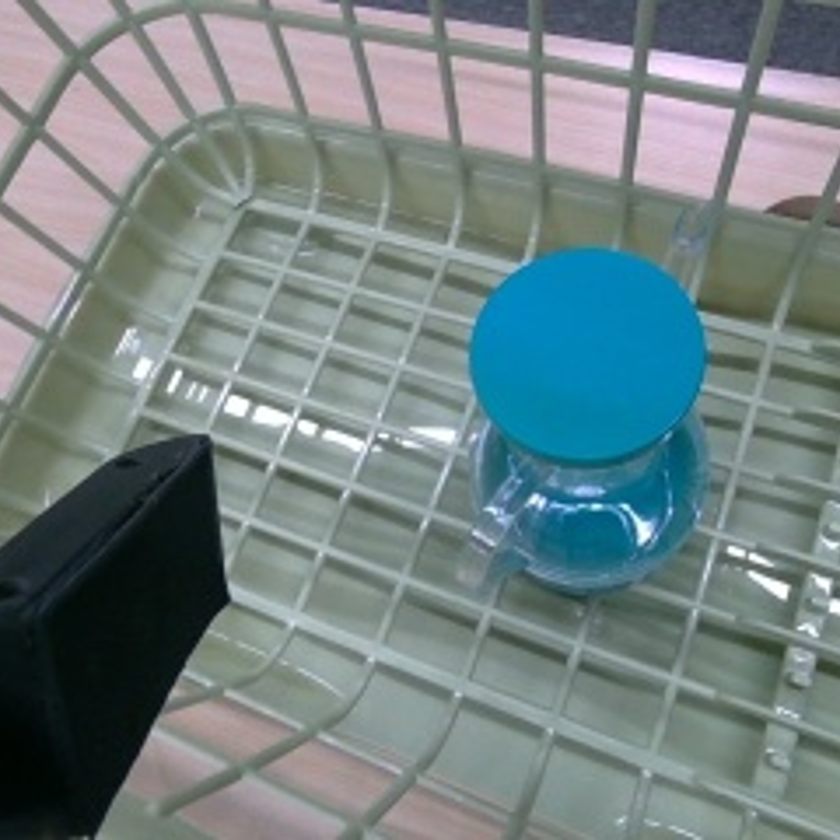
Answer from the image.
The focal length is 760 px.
In top-left-origin pixel coordinates, would checking whether the y of the blue lid is below the y of the jug numerically return true?
Answer: yes
Would you need to add to the pale green plastic basket at [138, 229]'s x-coordinate to reach the centre's x?
Answer: yes
